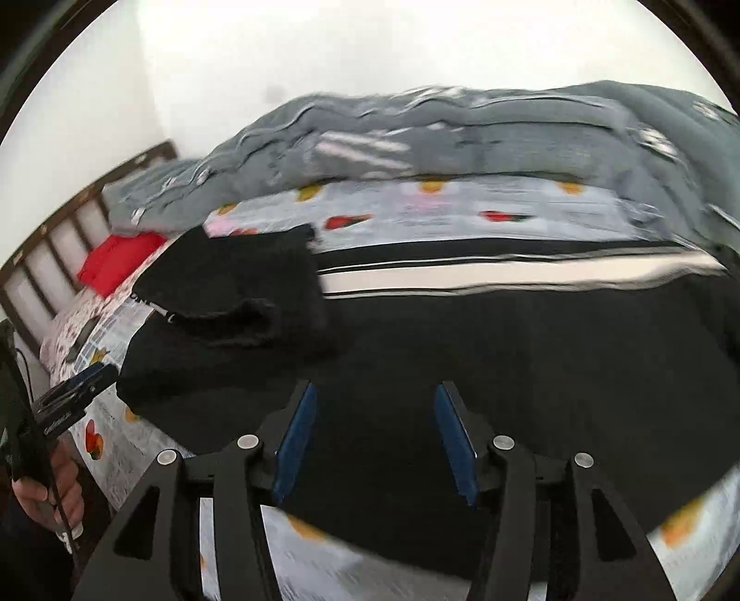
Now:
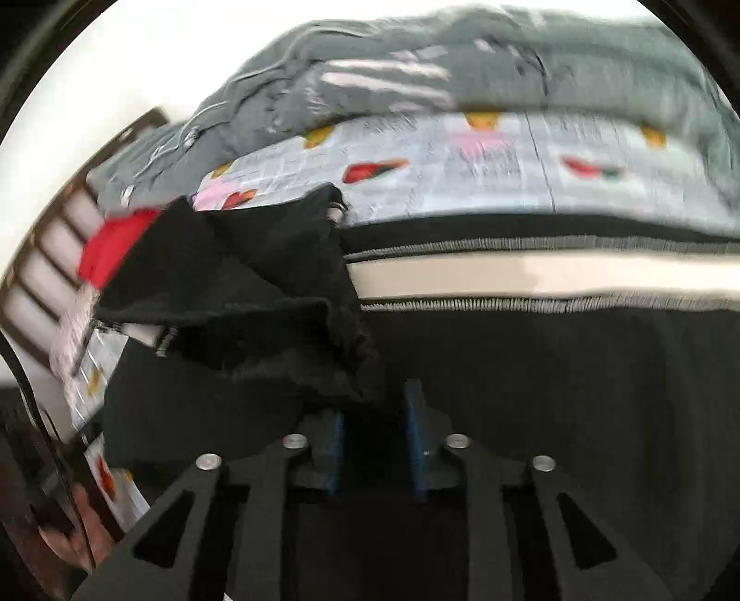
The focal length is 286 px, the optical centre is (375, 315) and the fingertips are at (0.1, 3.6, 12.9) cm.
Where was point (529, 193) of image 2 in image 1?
[454, 234]
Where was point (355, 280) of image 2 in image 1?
[325, 281]
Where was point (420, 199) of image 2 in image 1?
[376, 239]
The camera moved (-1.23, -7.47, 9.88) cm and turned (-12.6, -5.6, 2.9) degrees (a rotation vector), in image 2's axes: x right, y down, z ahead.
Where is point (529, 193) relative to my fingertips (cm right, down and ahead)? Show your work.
In image 1: (454, 234)
Lens distortion: too large to triangulate
Depth by eye ≈ 20.9 cm
Right of the camera ≈ 13.6 cm
Down from the camera ≈ -10.7 cm
From the fingertips = (right, down, depth) − fingertips = (13.6, -10.7, 20.9) − (0.1, 3.6, 12.9) = (13.5, -14.3, 8.0) cm
Between the fingers? no
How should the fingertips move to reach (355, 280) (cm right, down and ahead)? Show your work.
In image 1: (325, 281)
Lens distortion: small
With the camera's turn undone = (325, 281) rotated by (12.6, 5.6, -2.9) degrees = (348, 217)
Disparity in y = 217 − 280 = -63 px
Pixels from centre = 217 − 315 = -98 px
Depth = (focal length × move down − pixels from centre × move ahead) ÷ disparity = (286 × (-7.47) − (-98) × 9.88) ÷ (-63) = (-2136.42 − (-968.24)) ÷ (-63) = -1168.18 ÷ (-63) = 18.5 cm
Right of the camera = (x − centre x) × depth ÷ focal length = (355 − 375) × 18.5 ÷ 286 = -1.3 cm
Down from the camera = (y − centre y) × depth ÷ focal length = (280 − 315) × 18.5 ÷ 286 = -2.3 cm
From the fingertips = (right, down, depth) − fingertips = (-1.3, -2.3, 18.5) − (0.1, 3.6, 12.9) = (-1.4, -5.9, 5.6) cm
Between the fingers? no
